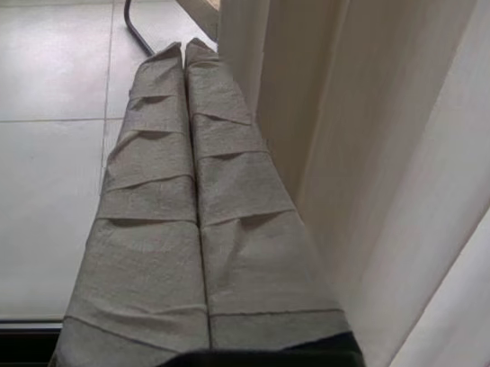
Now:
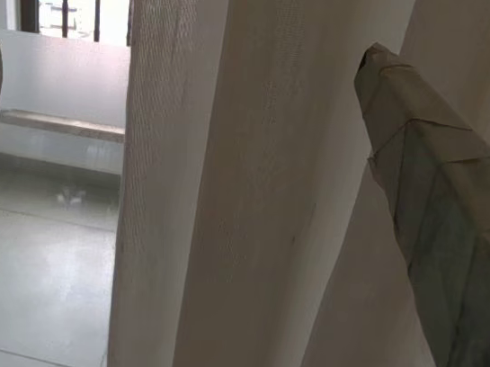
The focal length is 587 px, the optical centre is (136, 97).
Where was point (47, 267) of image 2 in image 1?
[28, 47]
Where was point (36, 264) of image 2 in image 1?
[16, 47]
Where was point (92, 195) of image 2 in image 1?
out of view
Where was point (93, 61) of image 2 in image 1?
out of view
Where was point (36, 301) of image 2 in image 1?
[27, 76]
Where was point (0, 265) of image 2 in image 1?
out of view
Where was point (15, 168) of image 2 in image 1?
out of view
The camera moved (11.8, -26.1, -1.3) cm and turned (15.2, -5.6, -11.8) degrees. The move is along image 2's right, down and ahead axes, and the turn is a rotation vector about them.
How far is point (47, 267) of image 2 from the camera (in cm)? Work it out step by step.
Same point in image 1: (28, 47)
Lens distortion: small
Without the rotation = (28, 47) rotated by (-15.2, 5.6, 11.8) degrees = (82, 187)
Disparity in y = 187 - 267 = -80 px
Pixels from centre = 187 - 97 = 90 px
Depth = (focal length · move down - pixels from centre · move ahead) / disparity = (587 · (-26.1) - 90 · (-1.3)) / (-80) = (-15320.7 - (-117)) / (-80) = -15203.7 / (-80) = 190.0 cm
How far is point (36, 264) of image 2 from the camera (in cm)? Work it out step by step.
Same point in image 1: (16, 47)
Lens distortion: small
Without the rotation = (16, 47) rotated by (-15.2, 5.6, 11.8) degrees = (71, 185)
Disparity in y = 185 - 264 = -79 px
Pixels from centre = 185 - 97 = 88 px
Depth = (focal length · move down - pixels from centre · move ahead) / disparity = (587 · (-26.1) - 88 · (-1.3)) / (-79) = (-15320.7 - (-114.4)) / (-79) = -15206.3 / (-79) = 192.5 cm
